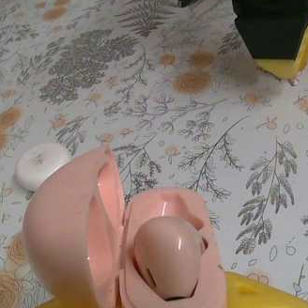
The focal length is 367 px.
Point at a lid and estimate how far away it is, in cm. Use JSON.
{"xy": [66, 228], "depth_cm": 6.4}
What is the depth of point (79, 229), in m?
0.06
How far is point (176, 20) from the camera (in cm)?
47.4
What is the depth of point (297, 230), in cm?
24.5
